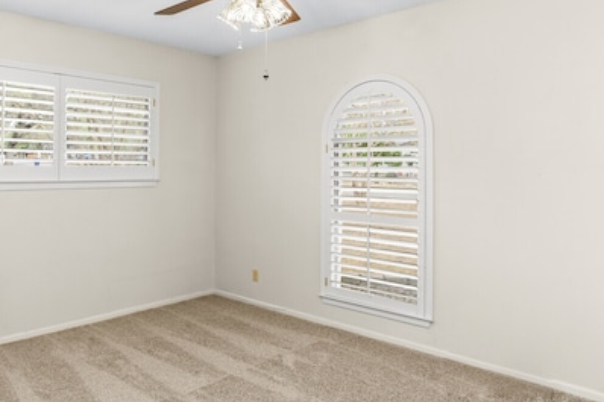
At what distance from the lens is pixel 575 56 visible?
2.98m

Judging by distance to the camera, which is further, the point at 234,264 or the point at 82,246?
the point at 234,264

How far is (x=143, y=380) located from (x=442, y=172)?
7.40ft

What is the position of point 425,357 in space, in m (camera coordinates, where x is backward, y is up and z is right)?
(-3.54, -1.01, 0.79)

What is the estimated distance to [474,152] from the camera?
133 inches

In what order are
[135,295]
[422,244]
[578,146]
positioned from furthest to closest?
[135,295]
[422,244]
[578,146]

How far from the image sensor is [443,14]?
3459mm

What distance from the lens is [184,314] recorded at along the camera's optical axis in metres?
4.32

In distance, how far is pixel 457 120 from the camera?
3431 millimetres

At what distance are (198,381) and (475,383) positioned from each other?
5.25ft

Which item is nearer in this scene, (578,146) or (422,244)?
(578,146)

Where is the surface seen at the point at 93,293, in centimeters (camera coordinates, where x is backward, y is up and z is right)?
(-407, -73, -166)

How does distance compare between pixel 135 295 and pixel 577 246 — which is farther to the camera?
pixel 135 295

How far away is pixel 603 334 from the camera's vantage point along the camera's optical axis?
2960mm

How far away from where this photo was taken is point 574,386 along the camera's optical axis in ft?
10.0

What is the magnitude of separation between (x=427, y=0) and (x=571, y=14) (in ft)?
2.81

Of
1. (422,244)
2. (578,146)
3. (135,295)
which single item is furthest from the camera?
(135,295)

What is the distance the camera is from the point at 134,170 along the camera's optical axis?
430 centimetres

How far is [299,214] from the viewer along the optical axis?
4316mm

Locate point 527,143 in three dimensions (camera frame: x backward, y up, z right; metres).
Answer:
(-3.16, 0.34, 1.29)

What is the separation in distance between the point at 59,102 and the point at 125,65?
0.66 meters

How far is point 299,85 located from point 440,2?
127 centimetres

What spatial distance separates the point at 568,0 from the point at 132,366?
329cm
